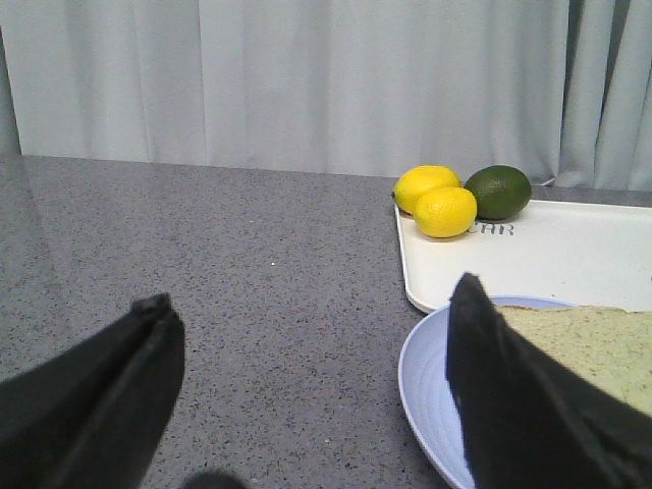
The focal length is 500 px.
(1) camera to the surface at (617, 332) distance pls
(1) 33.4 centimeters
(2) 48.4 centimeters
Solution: (1) 33.4 centimeters
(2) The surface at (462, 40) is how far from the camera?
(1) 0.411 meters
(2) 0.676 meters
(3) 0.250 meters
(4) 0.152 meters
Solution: (2) 0.676 meters
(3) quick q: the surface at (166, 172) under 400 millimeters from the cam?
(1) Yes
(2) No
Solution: (2) No
